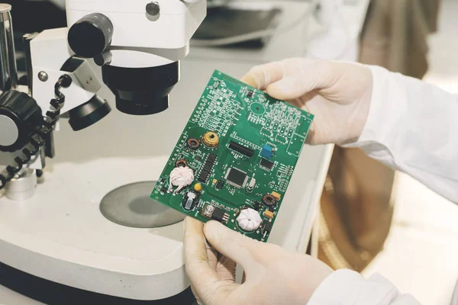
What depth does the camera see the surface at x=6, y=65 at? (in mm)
I'd say 696 mm.
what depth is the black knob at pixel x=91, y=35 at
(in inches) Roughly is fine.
Close to 23 in.
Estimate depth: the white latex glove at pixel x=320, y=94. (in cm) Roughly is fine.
85 cm from the camera.
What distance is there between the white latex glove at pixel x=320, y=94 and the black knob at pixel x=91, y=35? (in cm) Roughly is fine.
Around 34 cm, point to point.
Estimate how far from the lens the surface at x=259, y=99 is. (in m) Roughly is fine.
Close to 0.72 m.
